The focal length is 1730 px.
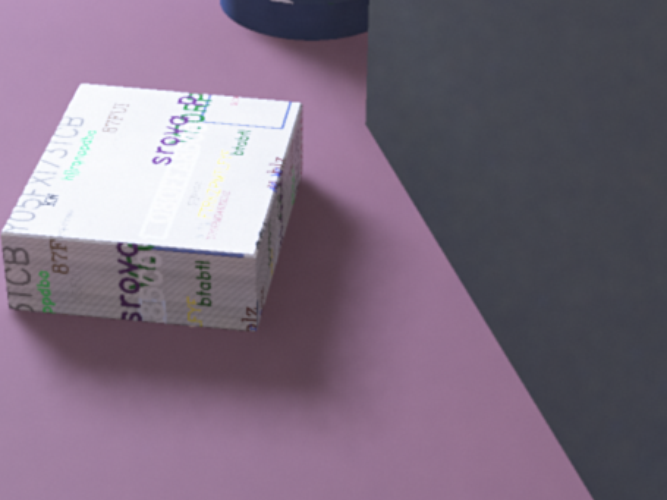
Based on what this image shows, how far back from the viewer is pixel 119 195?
50.8 cm

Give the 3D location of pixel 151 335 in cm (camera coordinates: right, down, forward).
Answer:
(-5.2, 2.4, 49.7)

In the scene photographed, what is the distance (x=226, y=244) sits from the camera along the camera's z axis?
0.488 metres

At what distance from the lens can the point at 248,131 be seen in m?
0.540

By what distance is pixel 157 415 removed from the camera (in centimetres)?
46.8

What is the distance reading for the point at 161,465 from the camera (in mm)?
451

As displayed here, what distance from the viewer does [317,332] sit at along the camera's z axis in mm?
500

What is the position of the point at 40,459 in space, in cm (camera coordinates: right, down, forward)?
(-7.6, 5.4, 45.2)

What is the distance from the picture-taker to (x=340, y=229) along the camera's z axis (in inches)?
21.45

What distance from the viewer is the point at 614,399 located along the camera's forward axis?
1.372ft

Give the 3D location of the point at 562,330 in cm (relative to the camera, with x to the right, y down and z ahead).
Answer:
(5.9, 2.1, 44.6)

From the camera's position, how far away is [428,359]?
49.0 centimetres
